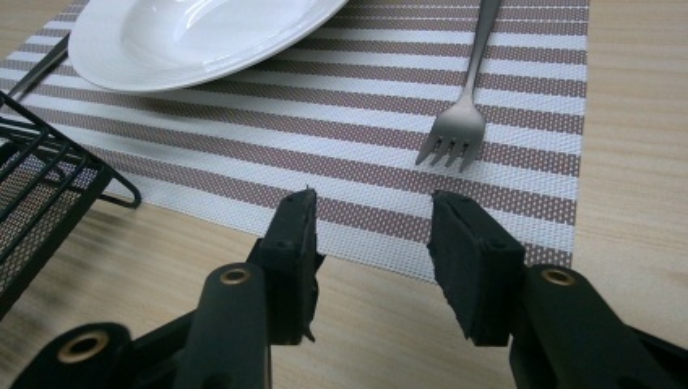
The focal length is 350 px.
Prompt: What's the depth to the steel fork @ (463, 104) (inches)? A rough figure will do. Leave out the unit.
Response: 7

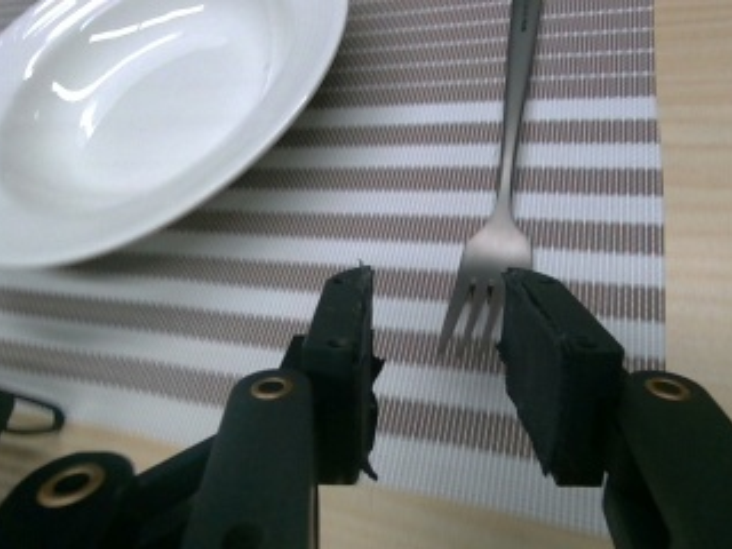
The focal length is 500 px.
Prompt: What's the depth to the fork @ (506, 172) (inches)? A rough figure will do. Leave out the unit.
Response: 7

